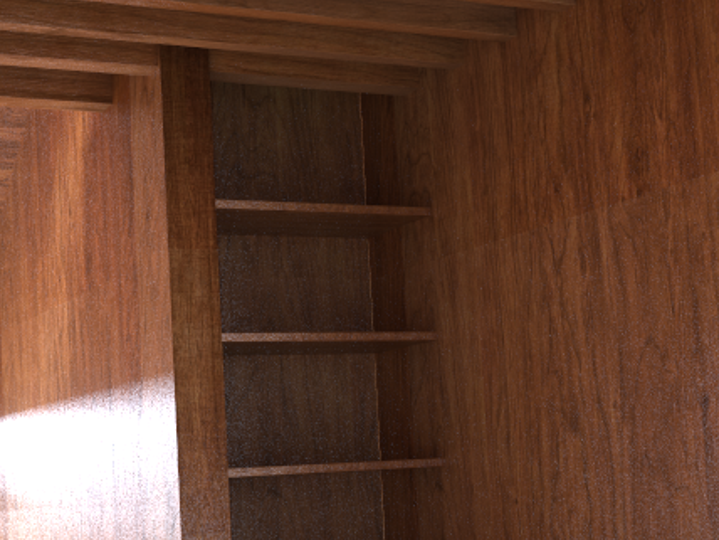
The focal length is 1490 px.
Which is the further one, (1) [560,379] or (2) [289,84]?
(2) [289,84]

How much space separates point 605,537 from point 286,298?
4.77 feet

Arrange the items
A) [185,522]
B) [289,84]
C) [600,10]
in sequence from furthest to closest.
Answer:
1. [289,84]
2. [185,522]
3. [600,10]

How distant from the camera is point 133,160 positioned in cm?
441

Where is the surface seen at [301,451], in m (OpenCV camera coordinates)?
(-0.18, 0.57, 4.67)

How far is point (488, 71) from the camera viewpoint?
425cm

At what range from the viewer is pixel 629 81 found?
366 cm

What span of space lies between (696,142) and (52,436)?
2.68m

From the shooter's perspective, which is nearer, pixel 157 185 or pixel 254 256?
pixel 157 185

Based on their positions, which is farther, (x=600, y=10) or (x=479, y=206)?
(x=479, y=206)

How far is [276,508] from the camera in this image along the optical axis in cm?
461

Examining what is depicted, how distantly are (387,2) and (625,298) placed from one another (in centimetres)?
101

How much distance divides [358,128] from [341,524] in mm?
1294

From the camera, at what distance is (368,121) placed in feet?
16.1

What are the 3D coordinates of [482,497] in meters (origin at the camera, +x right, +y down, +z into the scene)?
(0.35, 0.65, 4.23)

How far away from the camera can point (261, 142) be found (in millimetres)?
4774

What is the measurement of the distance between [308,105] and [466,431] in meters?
1.24

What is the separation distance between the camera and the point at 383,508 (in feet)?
15.6

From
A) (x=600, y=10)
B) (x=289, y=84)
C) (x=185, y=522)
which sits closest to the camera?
(x=600, y=10)

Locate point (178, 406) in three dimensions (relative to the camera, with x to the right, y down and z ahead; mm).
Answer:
(-495, 374, 4074)

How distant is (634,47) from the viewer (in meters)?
3.65

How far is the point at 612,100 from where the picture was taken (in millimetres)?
3723

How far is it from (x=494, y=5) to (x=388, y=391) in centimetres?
131
